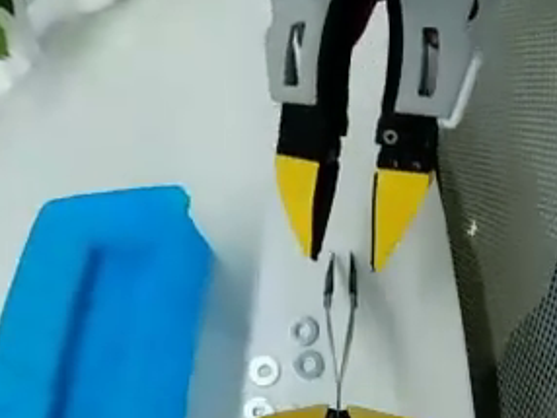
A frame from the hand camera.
Q: hey which is further back, pixel (191,113) or pixel (191,232)
A: pixel (191,113)
Q: Pixel (326,403): more than 13 inches from the lens or not?
A: No
Q: Which object, pixel (320,224) or the tweezers seen at (330,292), has more distance to the camera?
A: tweezers seen at (330,292)
Q: How far off is pixel (191,113) from the tweezers seen at (330,292)? (Unit: inches) Leave out the unit.
A: 8
